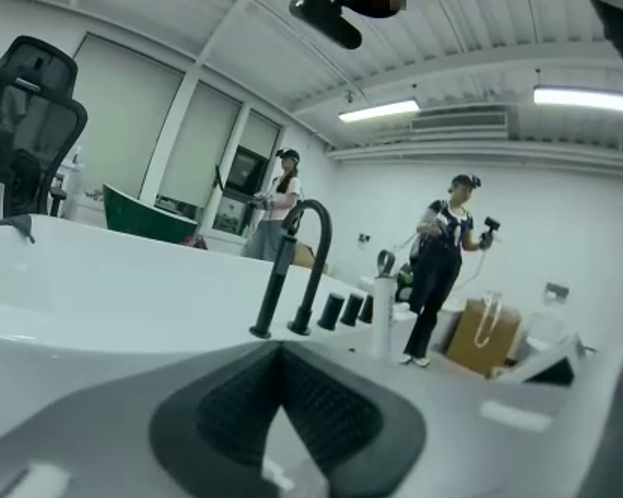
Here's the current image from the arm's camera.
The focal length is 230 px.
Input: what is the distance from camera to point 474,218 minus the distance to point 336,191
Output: -1.71 m
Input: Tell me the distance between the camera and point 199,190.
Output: 3.01 m
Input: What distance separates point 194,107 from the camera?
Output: 2.60 m
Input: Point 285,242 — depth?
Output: 0.38 m
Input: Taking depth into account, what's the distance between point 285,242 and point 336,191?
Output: 4.37 m
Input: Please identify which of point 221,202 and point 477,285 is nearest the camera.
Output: point 477,285
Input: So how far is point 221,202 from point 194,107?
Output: 1.53 m
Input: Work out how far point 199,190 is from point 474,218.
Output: 3.94 m
